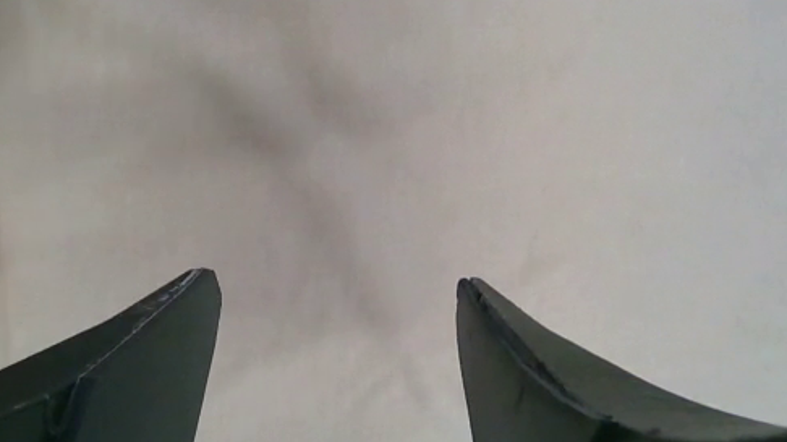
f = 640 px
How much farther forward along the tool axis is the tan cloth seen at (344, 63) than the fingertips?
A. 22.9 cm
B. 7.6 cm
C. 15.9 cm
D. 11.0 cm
D
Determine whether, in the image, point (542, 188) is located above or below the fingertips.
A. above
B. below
A
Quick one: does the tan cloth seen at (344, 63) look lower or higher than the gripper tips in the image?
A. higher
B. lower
A
